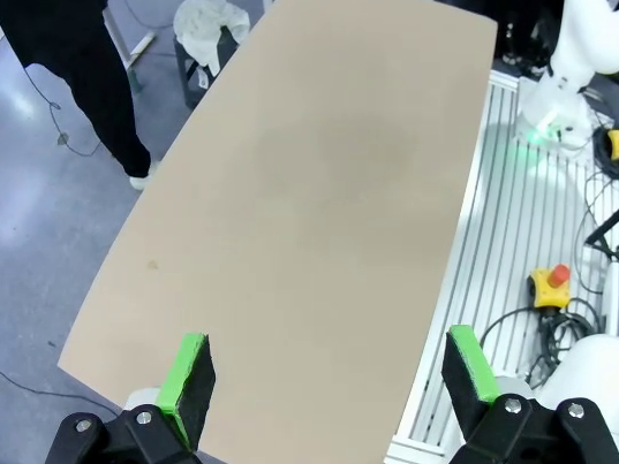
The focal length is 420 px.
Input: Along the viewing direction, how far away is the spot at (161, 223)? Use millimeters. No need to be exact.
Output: approximately 769 mm
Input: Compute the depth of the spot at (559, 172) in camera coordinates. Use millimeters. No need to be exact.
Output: approximately 941 mm
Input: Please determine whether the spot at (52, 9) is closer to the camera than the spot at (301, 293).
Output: nope
